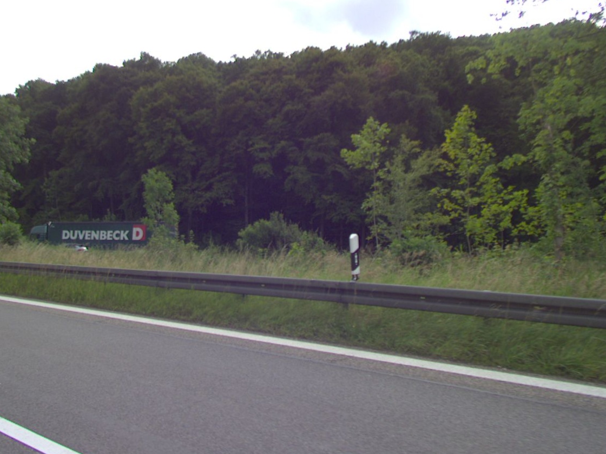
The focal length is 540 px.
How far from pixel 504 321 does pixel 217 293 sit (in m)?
4.51

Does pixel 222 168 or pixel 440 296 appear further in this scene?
pixel 222 168

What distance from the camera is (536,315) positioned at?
6389 mm

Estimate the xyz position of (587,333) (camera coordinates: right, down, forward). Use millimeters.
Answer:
(2996, 1094, 6144)

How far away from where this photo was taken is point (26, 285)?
11.9 m

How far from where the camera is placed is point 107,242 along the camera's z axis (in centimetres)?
4927

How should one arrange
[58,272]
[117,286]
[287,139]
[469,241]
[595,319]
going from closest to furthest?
[595,319], [117,286], [58,272], [469,241], [287,139]

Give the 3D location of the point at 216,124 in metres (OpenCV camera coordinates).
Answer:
(-12.38, -14.11, 75.38)

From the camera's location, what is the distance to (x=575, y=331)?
617 cm

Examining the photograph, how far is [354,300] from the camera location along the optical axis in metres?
7.68

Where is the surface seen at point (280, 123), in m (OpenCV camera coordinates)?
(-3.21, -13.97, 74.96)

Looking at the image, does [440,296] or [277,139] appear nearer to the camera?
[440,296]

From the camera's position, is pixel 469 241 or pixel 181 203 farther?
pixel 181 203

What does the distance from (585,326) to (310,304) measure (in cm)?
369

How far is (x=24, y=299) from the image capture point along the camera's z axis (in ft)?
38.2

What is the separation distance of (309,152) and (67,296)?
61339mm

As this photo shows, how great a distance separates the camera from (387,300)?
24.2 ft

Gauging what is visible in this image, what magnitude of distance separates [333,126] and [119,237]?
119 feet

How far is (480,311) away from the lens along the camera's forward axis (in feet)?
22.1

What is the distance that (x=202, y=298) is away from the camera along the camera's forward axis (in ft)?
31.0

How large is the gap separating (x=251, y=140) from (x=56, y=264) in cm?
6325

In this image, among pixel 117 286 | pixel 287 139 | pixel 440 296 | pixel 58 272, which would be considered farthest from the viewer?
pixel 287 139

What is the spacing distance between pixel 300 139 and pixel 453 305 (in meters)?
69.0
